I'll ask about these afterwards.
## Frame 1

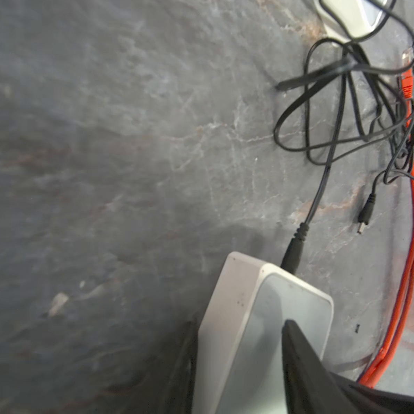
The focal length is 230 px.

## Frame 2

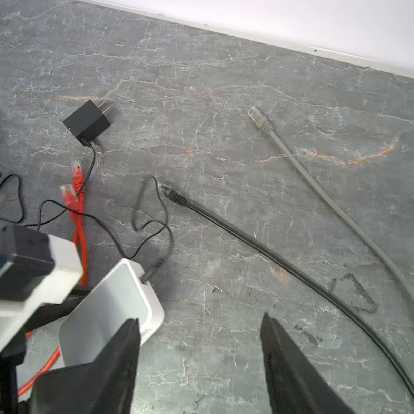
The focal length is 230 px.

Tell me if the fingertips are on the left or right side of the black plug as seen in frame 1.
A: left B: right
A

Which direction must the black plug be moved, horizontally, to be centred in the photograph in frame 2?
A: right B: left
A

